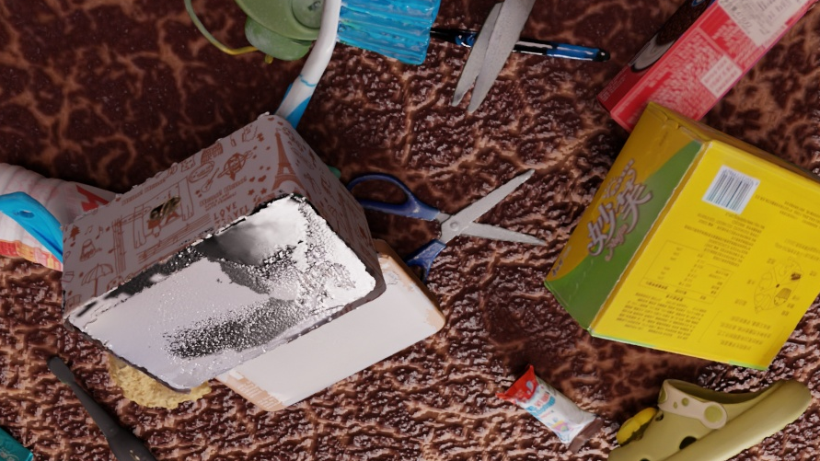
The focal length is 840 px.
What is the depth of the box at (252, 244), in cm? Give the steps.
Edge pixels: (75, 329), (340, 181)
Physical size: about 22.0 cm
Size in the image = sqrt((340 - 75)^2 + (329 - 181)^2) = 304 px
Depth = focal length * physical size / size in the image = 840 * 22.0 / 304 = 60.8 cm
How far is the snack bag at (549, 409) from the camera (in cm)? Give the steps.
Edge pixels: (514, 382), (589, 438)
Physical size: about 8.2 cm
Size in the image = sqrt((589 - 514)^2 + (438 - 382)^2) = 94 px
Depth = focal length * physical size / size in the image = 840 * 8.2 / 94 = 73.3 cm
